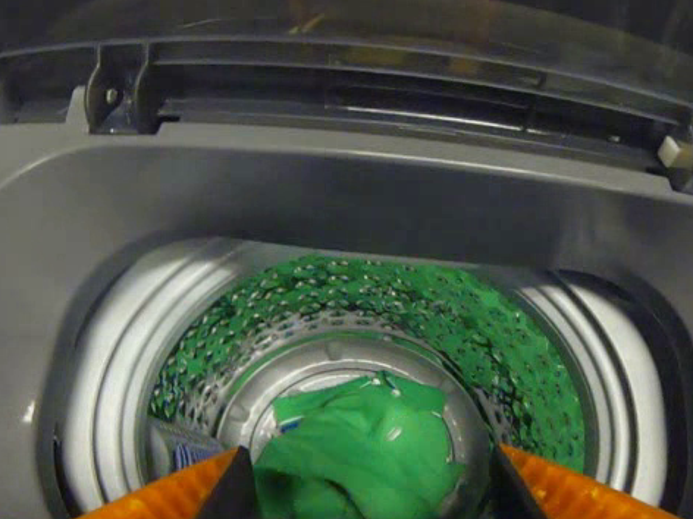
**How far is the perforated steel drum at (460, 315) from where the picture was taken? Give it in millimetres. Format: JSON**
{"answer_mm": 185}

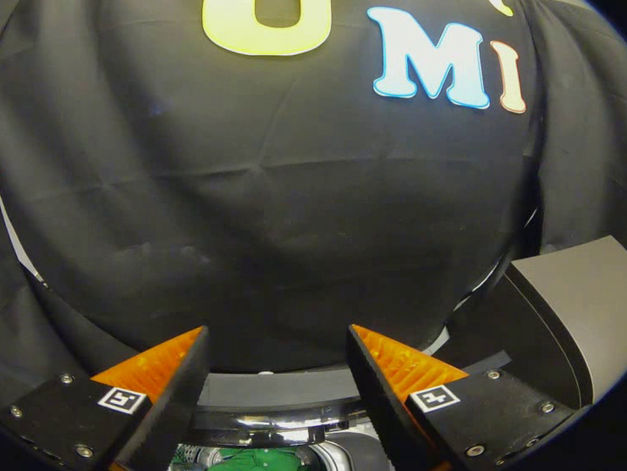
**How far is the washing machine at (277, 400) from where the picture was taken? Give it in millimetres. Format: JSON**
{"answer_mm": 288}

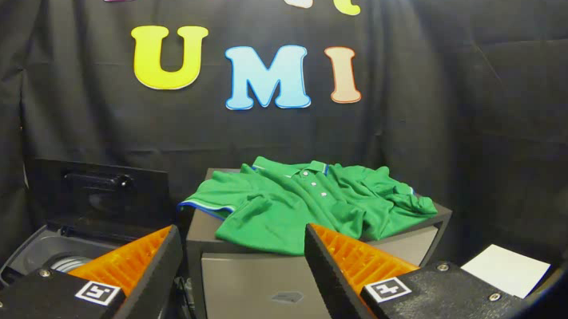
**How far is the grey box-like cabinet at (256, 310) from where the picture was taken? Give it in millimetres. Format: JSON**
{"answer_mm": 325}

